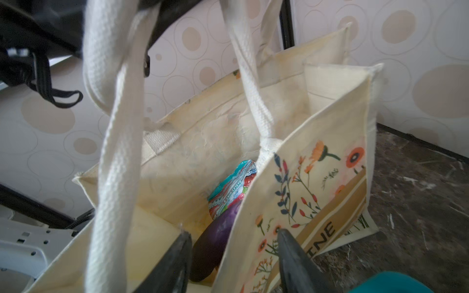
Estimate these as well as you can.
the teal packet located at (233, 182) forward distance from tips along the gripper's pointing direction - 171 mm
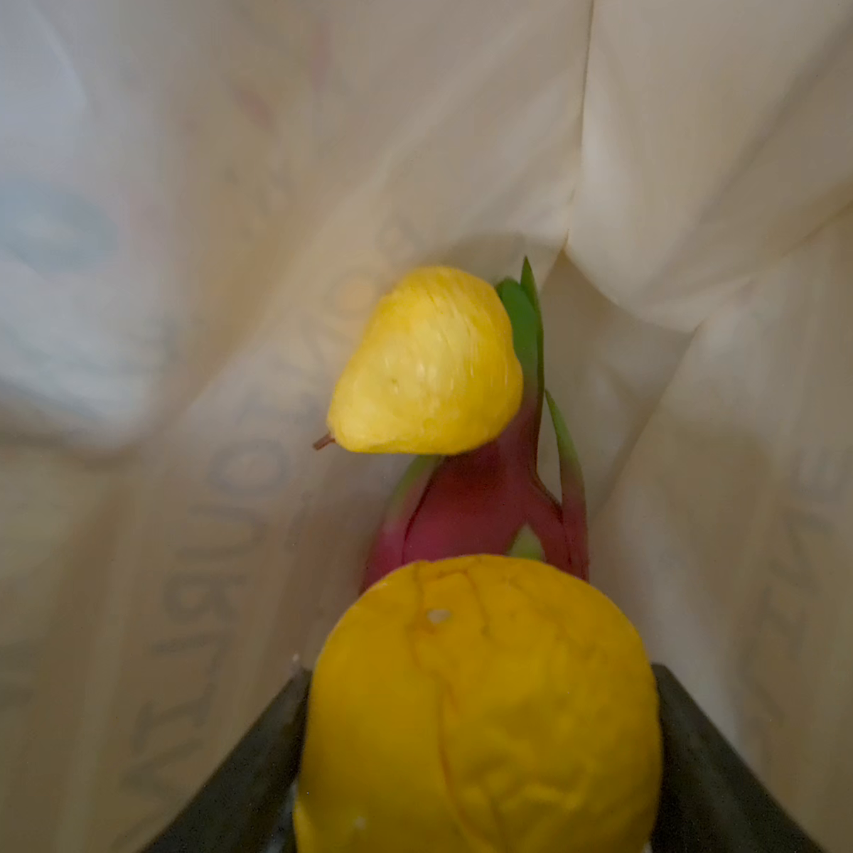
the pink dragon fruit located at (476, 509) forward distance from tips along the gripper's pointing direction - 67 mm
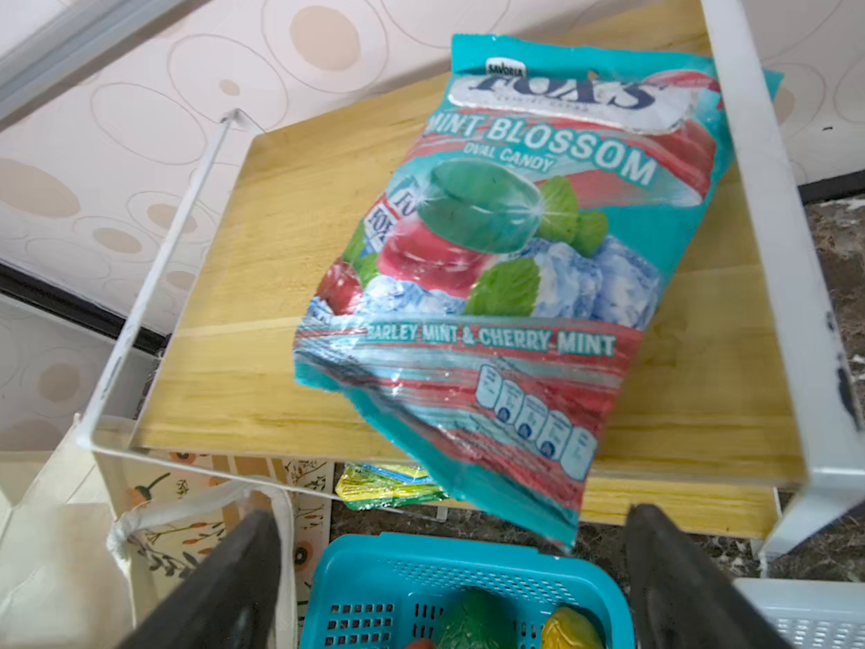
the mint candy packet located at (508, 258) forward distance from tips along the gripper's pointing direction - 67 mm
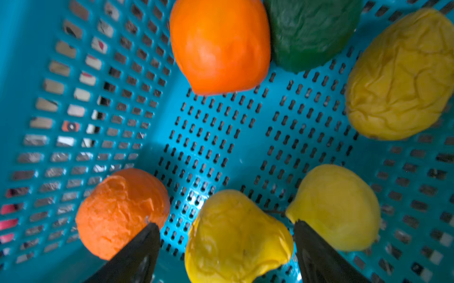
the turquoise perforated basket located at (157, 127) forward distance from tips along the gripper's pointing direction - 94 mm
